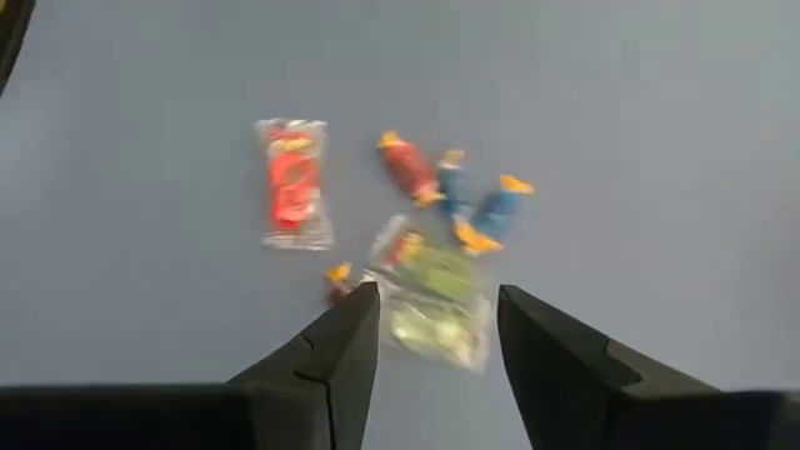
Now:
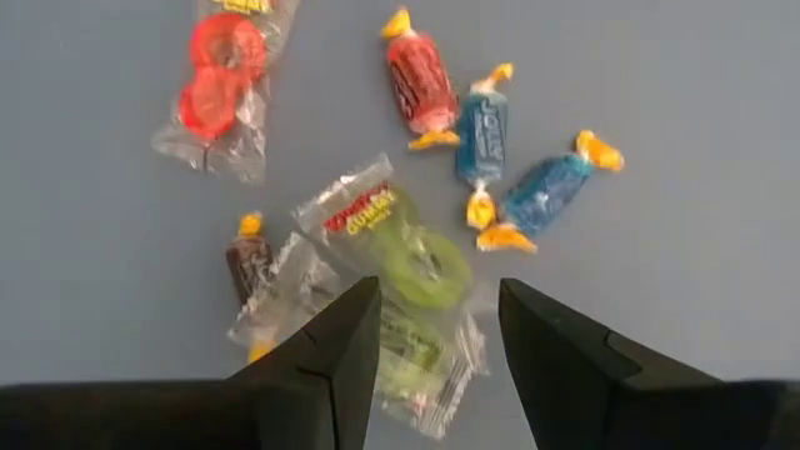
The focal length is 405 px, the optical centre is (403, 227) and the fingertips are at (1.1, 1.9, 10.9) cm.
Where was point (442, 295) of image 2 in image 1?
[461, 285]
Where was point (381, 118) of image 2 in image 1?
[392, 193]
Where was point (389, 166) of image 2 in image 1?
[407, 219]
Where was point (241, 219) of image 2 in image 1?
[337, 269]
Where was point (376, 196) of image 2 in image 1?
[407, 237]
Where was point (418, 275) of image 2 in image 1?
[444, 276]
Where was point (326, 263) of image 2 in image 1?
[391, 282]
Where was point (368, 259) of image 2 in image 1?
[416, 273]
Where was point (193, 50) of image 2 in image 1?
[273, 178]
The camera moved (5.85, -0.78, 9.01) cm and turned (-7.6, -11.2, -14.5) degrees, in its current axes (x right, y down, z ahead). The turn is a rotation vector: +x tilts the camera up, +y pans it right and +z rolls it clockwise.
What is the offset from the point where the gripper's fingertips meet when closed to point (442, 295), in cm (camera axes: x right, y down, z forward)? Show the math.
In image 1: (461, 285)
Lens distortion: small
Without the rotation = (461, 285) rotated by (7.6, 11.2, 14.5) degrees = (533, 256)
Shift in x = 533 - 442 = 91 px
Pixels from centre = 533 - 403 = 130 px
Depth = (focal length × move right - pixels from centre × move ahead) / shift = (405 × 5.85 - 130 × 9.01) / 91 = (2369.25 - 1171.3) / 91 = 1197.95 / 91 = 13.2 cm
Right of the camera = (x - centre x) × depth / focal length = (442 - 403) × 13.2 / 405 = 1.3 cm
Down from the camera = (y - centre y) × depth / focal length = (295 - 227) × 13.2 / 405 = 2.2 cm
From the fingertips = (right, down, depth) - fingertips = (1.3, 2.2, 13.2) - (1.1, 1.9, 10.9) = (0.2, 0.3, 2.3) cm
Is that point where the fingertips would close? no
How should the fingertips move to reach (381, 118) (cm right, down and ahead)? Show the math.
In image 1: (392, 193)
Lens distortion: small
Without the rotation = (392, 193) rotated by (7.6, 11.2, 14.5) degrees = (488, 146)
Shift in x = 488 - 381 = 107 px
Pixels from centre = 488 - 403 = 85 px
Depth = (focal length × move right - pixels from centre × move ahead) / shift = (405 × 5.85 - 85 × 9.01) / 107 = (2369.25 - 765.85) / 107 = 1603.4 / 107 = 15.0 cm
Right of the camera = (x - centre x) × depth / focal length = (381 - 403) × 15.0 / 405 = -0.8 cm
Down from the camera = (y - centre y) × depth / focal length = (118 - 227) × 15.0 / 405 = -4.0 cm
From the fingertips = (right, down, depth) - fingertips = (-0.8, -4.0, 15.0) - (1.1, 1.9, 10.9) = (-1.9, -5.9, 4.1) cm
Is that point where the fingertips would close? no
